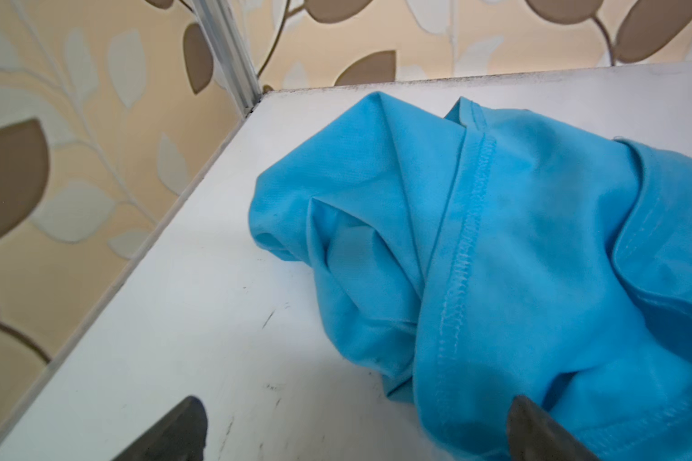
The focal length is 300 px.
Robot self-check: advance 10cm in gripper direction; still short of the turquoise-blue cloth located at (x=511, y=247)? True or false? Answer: False.
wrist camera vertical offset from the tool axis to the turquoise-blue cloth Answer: 2.3cm up.
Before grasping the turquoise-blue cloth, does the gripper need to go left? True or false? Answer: False.
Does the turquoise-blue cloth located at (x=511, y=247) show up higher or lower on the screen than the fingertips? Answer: Higher.
